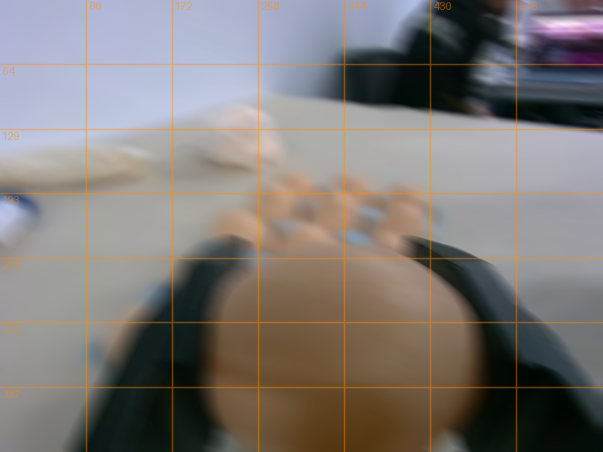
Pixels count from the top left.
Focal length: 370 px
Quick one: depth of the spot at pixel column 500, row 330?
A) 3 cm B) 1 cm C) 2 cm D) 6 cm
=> D) 6 cm
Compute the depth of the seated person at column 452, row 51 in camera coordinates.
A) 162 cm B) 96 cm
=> B) 96 cm
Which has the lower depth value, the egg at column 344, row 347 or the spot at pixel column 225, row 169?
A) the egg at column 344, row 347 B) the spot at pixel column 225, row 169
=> A) the egg at column 344, row 347
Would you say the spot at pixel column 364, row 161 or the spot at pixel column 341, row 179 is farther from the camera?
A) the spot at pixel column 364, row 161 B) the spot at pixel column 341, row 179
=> A) the spot at pixel column 364, row 161
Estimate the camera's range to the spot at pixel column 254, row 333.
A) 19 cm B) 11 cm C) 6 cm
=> C) 6 cm
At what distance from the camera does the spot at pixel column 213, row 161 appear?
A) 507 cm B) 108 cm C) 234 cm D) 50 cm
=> D) 50 cm
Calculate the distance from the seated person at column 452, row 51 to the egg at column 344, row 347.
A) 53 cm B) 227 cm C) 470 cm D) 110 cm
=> D) 110 cm
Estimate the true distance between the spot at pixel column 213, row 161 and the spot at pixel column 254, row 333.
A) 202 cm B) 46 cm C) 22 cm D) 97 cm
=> B) 46 cm
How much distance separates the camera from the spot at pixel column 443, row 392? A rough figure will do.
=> 6 cm
